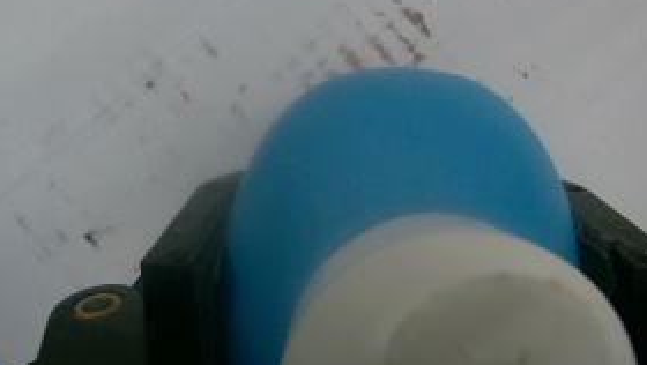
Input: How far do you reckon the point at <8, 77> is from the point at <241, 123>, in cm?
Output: 10.7 cm
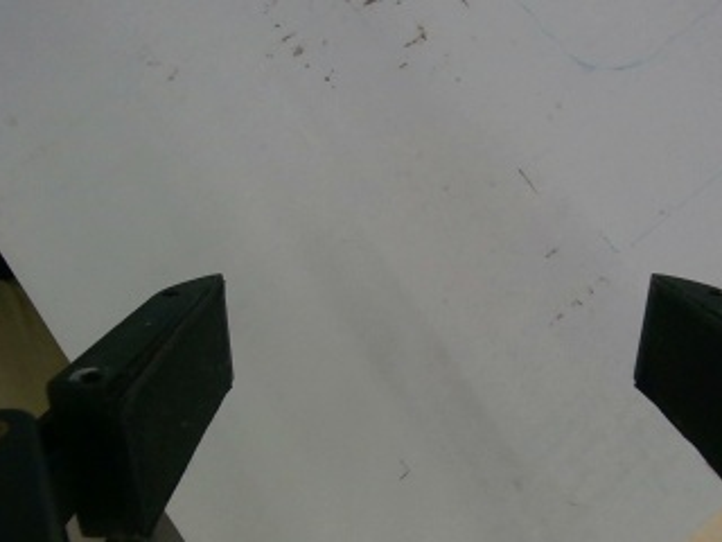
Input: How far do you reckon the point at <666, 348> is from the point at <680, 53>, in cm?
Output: 24.8 cm
